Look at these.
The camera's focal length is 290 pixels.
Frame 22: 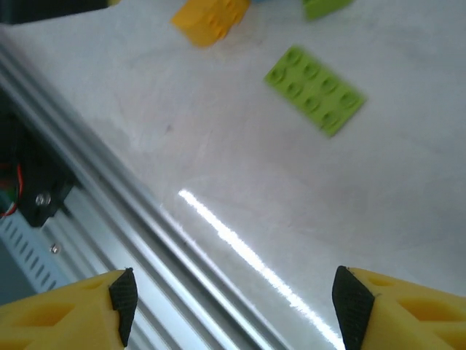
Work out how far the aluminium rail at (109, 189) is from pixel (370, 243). 22.0 cm
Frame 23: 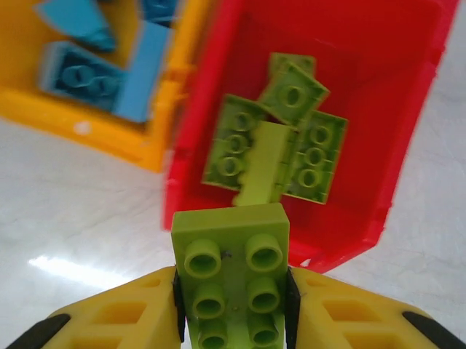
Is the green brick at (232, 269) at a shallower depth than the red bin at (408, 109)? Yes
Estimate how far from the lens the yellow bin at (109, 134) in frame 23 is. 17.9 cm
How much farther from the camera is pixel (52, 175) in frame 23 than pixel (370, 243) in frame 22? 3.6 cm
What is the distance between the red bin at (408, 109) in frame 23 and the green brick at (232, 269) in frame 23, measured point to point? 13.3 cm
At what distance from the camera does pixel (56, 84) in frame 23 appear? 17.8 cm
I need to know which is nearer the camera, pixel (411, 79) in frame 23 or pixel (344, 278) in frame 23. Pixel (411, 79) in frame 23
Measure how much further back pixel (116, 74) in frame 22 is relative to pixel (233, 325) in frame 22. 5.1 cm
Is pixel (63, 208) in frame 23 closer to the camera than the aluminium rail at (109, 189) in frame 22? Yes
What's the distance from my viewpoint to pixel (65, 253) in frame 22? 27.6 cm
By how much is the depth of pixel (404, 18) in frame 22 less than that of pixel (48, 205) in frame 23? 3.8 cm
